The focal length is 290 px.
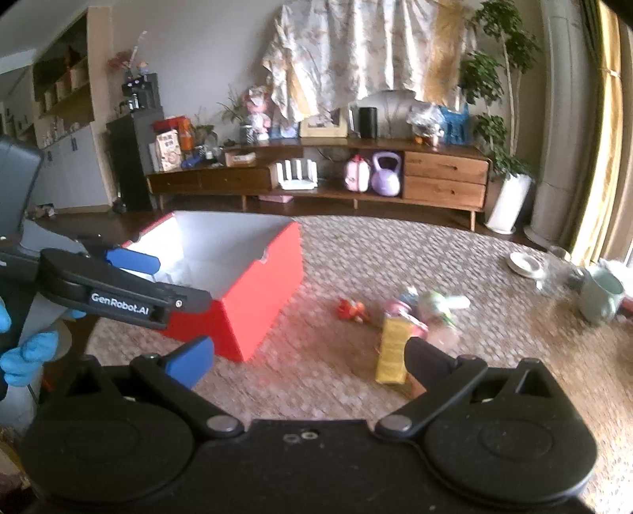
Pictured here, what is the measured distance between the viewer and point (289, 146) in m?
1.755

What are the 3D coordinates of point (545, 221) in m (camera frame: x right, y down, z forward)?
(1.440, -0.300, 1.363)

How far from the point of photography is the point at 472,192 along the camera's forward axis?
58.32 inches

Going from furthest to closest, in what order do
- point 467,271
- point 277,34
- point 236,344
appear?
1. point 277,34
2. point 467,271
3. point 236,344

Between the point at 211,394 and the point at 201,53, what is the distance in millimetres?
2452

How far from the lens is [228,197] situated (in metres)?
2.252

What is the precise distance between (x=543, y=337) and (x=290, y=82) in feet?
6.304

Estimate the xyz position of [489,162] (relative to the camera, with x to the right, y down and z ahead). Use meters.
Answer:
(1.000, -0.604, 1.348)

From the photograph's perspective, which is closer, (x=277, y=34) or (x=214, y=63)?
(x=277, y=34)

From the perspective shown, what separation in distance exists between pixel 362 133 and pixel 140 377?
1945mm

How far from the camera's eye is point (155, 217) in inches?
84.50

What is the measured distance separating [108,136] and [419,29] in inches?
110.33

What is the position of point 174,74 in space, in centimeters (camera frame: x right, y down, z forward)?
(-114.6, -165.4, 187.6)

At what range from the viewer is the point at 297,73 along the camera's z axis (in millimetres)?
1583

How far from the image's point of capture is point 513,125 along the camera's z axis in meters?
1.257

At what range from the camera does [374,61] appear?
1.416m

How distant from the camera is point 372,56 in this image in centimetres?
140.4

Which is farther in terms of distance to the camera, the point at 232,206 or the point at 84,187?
the point at 84,187

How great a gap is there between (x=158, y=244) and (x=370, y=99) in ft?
5.548

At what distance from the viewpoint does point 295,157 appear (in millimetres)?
1869

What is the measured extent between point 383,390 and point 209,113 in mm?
2384

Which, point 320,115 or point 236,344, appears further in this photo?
point 320,115

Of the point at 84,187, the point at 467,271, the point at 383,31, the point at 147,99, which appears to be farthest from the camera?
the point at 84,187
